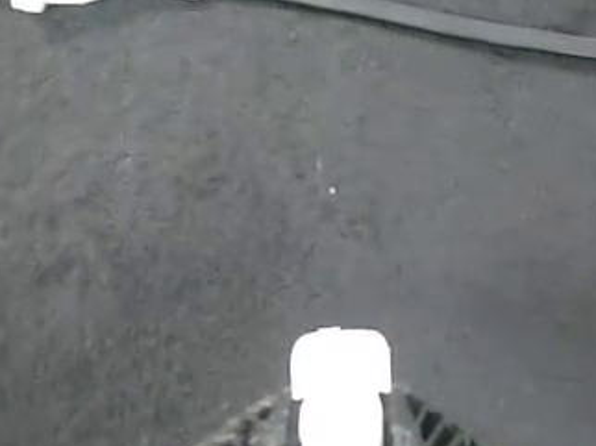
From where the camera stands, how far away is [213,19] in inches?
7.76

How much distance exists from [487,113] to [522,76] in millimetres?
12

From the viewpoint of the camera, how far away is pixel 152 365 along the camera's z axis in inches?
7.60

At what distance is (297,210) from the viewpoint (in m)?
0.194

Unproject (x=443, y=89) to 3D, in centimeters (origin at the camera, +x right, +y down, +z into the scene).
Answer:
(3.3, -3.1, 19.3)

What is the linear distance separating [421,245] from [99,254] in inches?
2.86

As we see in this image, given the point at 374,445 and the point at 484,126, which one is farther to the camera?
the point at 484,126

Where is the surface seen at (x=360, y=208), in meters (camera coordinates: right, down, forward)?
(0.014, -0.003, 0.193)

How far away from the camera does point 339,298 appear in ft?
0.629

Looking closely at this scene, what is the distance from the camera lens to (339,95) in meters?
0.195

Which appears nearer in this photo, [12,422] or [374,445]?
[374,445]

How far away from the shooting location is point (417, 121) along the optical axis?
0.634 ft

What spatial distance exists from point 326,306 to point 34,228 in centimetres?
6.7

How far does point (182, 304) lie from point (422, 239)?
0.057 metres

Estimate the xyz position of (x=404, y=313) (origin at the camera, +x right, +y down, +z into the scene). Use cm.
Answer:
(2.4, 2.1, 19.1)

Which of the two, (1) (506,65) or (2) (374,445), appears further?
(1) (506,65)

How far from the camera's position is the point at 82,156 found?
0.197 metres

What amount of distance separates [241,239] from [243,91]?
0.034 meters

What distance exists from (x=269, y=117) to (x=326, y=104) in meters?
0.013

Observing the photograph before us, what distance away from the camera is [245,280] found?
0.634 ft

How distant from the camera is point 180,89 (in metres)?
0.197
